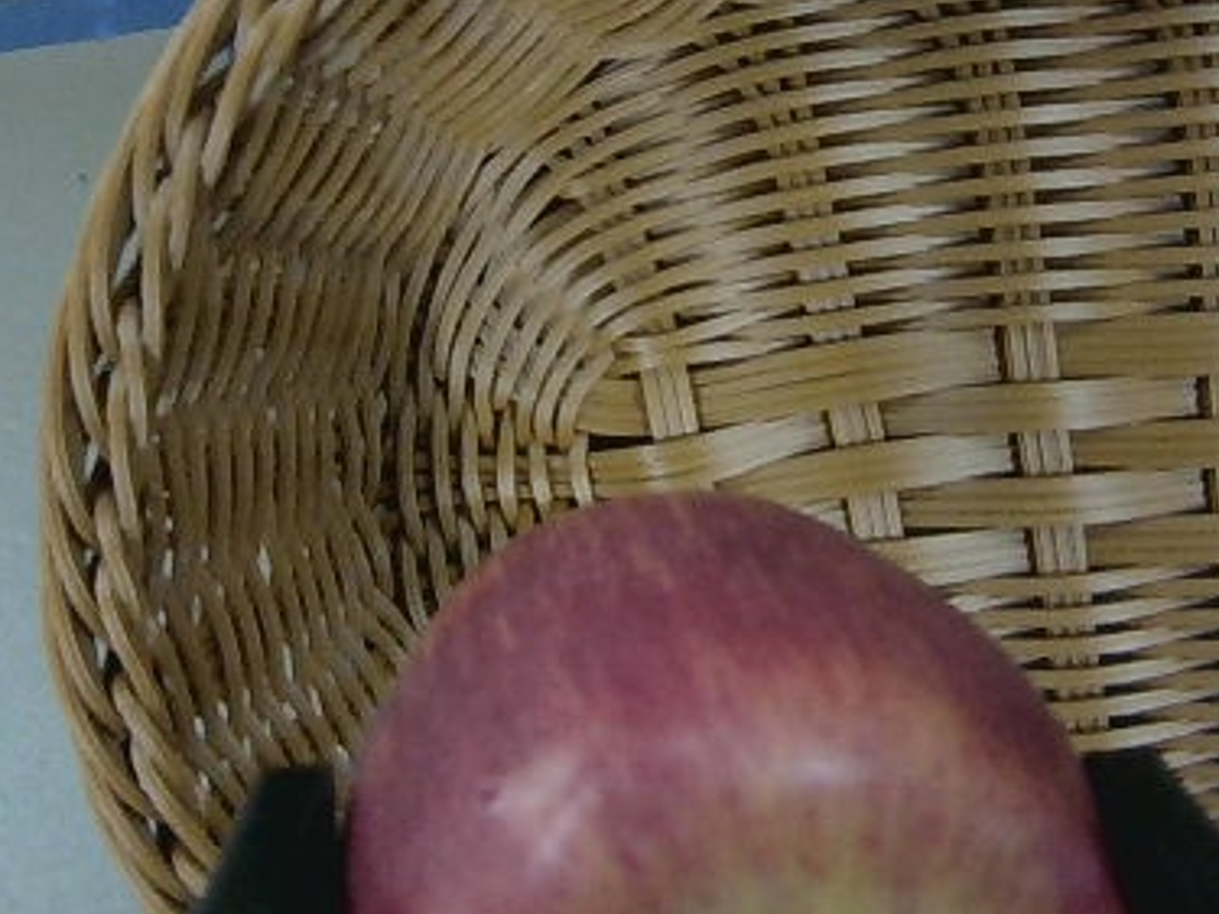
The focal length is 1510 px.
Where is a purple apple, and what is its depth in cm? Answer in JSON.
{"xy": [703, 792], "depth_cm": 12.7}
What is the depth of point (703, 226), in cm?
24.9
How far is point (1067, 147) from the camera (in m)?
0.24
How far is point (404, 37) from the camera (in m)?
0.22
